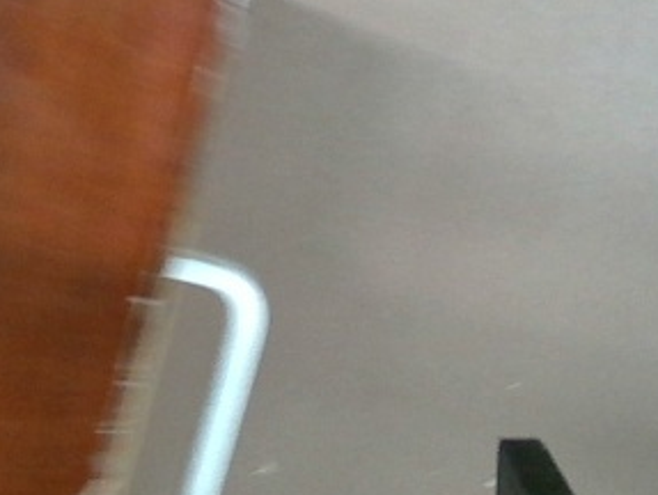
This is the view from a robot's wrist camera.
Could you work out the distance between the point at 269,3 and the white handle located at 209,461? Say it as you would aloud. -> twenty-three centimetres
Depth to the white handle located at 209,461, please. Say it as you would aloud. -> forty-seven centimetres
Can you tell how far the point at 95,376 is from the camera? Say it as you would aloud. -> twenty-two centimetres
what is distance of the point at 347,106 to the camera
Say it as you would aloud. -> forty-three centimetres
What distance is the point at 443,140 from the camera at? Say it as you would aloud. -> forty-four centimetres
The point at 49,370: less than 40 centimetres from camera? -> yep
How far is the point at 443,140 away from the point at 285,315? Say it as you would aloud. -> twelve centimetres
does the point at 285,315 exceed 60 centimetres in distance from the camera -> nope
